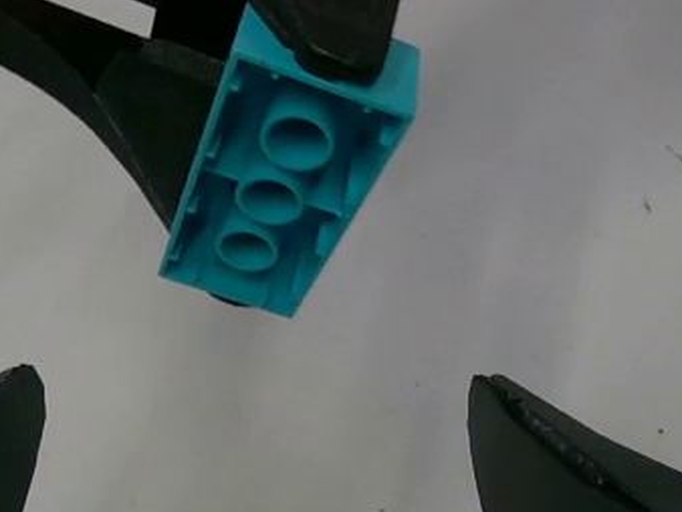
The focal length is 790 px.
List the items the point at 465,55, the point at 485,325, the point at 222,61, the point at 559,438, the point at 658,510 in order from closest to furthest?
1. the point at 658,510
2. the point at 559,438
3. the point at 222,61
4. the point at 485,325
5. the point at 465,55

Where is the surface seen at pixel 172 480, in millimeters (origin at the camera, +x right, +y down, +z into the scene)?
(-91, 121, 415)

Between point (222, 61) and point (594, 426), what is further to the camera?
point (594, 426)

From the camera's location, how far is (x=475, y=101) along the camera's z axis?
1.911 feet

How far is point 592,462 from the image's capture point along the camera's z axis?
10.1 centimetres

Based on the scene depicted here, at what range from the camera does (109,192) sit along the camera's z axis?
545 millimetres

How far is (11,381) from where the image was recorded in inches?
5.22

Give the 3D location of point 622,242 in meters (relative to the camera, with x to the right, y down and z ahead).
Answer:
(0.173, -0.007, 0.501)

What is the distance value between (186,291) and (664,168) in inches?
12.68

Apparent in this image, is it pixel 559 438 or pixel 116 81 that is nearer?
pixel 559 438

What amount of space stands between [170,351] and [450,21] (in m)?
0.35

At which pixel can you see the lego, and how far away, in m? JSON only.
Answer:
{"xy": [287, 192], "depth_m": 0.151}

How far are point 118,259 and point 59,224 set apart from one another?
0.06 meters

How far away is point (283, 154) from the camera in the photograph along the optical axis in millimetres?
137

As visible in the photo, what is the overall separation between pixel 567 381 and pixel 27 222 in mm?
366

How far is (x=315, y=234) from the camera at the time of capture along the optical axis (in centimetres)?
15.9

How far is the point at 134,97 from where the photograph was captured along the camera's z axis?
198 mm

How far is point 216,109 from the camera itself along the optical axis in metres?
0.13
